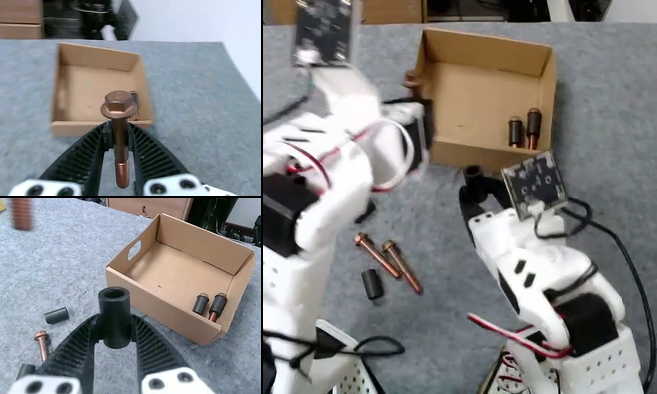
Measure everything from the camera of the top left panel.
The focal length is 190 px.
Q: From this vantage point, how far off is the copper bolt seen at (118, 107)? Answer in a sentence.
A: The camera is separated from the copper bolt seen at (118, 107) by 4.4 inches.
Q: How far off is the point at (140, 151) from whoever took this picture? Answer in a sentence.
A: The point at (140, 151) appears at a camera distance of 4.0 inches.
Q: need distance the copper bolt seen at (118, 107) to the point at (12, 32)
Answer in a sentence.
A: As the crow flies, the copper bolt seen at (118, 107) to the point at (12, 32) is 39.0 inches.
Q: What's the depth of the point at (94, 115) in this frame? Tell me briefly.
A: The depth of the point at (94, 115) is 16.6 inches.
